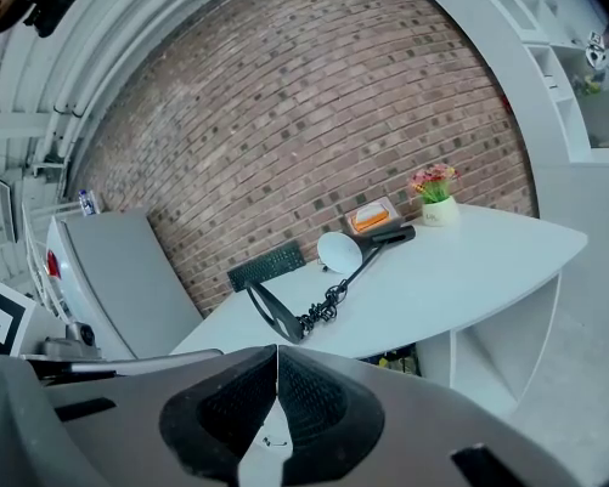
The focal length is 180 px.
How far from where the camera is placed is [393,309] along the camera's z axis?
1.033 ft

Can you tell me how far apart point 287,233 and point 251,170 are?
0.343 metres

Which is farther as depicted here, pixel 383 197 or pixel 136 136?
pixel 136 136

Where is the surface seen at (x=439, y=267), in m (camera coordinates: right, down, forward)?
(0.292, 0.047, 0.355)

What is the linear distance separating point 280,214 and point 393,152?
56.1 cm

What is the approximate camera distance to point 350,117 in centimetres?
70.4

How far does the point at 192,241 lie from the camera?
37.02 inches

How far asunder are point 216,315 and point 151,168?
3.189ft

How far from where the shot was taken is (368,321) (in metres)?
0.315

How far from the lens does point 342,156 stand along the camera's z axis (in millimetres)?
749

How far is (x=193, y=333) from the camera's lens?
2.002 ft

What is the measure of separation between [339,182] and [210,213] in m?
0.653

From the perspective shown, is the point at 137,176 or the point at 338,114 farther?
the point at 137,176

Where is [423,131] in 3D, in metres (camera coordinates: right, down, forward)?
(0.515, -0.480, 0.673)

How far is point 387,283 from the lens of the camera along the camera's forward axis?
0.403 m

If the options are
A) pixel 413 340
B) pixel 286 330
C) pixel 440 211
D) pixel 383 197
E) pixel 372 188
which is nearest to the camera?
pixel 413 340

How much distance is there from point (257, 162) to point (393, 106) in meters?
0.644

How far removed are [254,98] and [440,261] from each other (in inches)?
37.35

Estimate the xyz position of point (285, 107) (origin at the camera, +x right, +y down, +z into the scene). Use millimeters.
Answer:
(-71, -606, 723)

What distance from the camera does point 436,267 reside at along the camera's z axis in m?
0.359

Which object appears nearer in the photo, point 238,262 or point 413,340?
point 413,340

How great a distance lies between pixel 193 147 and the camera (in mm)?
809

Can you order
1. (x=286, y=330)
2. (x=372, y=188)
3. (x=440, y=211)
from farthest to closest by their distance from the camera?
(x=372, y=188)
(x=440, y=211)
(x=286, y=330)
